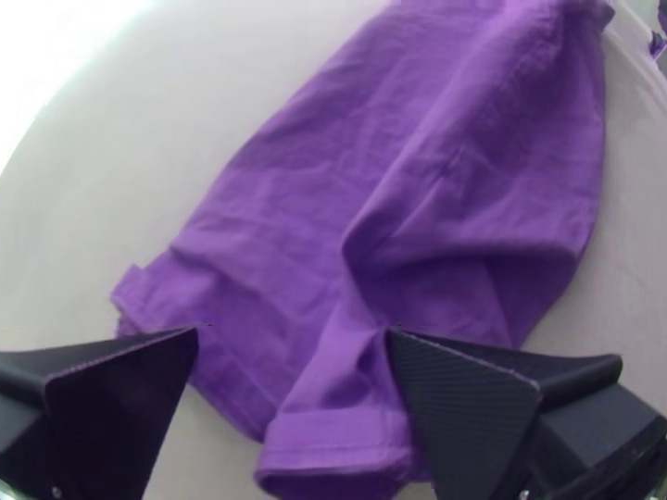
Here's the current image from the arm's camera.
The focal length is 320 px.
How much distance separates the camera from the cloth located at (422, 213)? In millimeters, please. 119 mm
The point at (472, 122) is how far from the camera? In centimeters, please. 12.8 cm
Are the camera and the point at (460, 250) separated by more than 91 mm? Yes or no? yes
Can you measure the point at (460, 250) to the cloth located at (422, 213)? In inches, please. 1.0 in
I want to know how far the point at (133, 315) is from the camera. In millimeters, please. 110 mm
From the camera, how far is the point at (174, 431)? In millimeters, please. 134 mm
